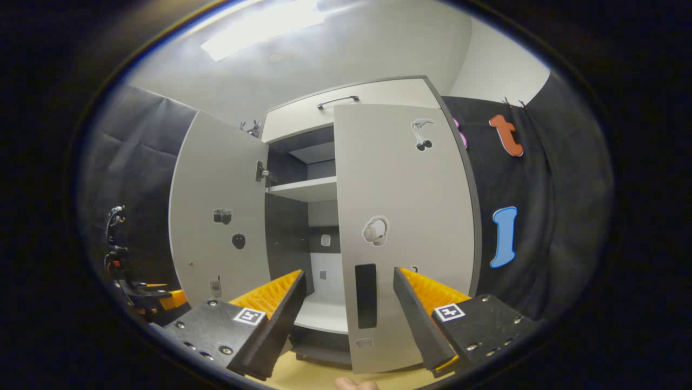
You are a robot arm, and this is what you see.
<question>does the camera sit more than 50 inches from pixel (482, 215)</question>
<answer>Nope.</answer>
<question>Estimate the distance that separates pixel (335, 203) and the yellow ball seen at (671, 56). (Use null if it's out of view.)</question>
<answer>null</answer>
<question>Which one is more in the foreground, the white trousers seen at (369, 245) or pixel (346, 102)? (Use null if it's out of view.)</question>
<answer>null</answer>
